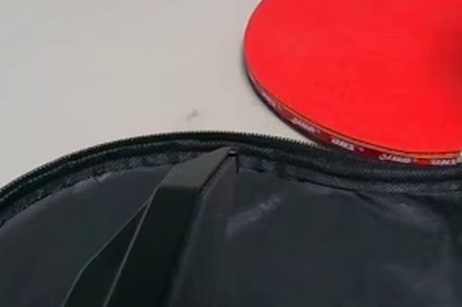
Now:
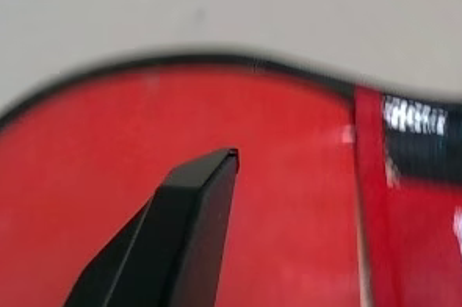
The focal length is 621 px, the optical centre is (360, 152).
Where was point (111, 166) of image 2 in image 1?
hidden
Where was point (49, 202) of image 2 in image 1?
out of view
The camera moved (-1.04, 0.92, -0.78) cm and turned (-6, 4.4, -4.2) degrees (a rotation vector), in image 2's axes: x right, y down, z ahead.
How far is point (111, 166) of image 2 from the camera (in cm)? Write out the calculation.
In image 1: hidden, so can't triangulate
Depth ≈ 24.5 cm
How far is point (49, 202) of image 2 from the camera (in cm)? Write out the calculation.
In image 1: out of view, so can't triangulate
Depth ≈ 23.3 cm
